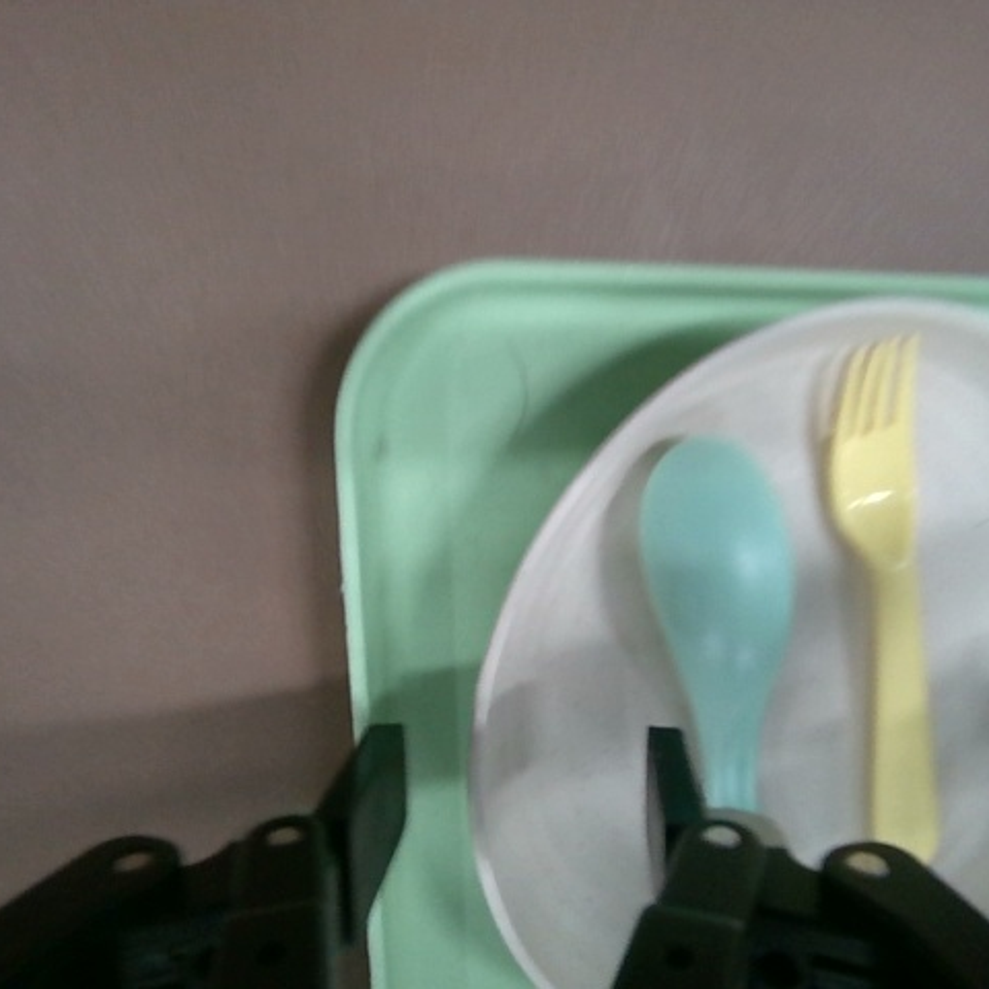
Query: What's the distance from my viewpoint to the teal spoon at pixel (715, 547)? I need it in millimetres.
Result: 174 millimetres
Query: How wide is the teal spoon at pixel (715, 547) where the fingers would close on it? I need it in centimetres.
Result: 3 centimetres
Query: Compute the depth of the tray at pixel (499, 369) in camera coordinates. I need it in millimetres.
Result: 165 millimetres
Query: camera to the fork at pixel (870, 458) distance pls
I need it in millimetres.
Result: 188 millimetres
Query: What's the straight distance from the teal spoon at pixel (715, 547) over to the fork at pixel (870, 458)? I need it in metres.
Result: 0.05 metres
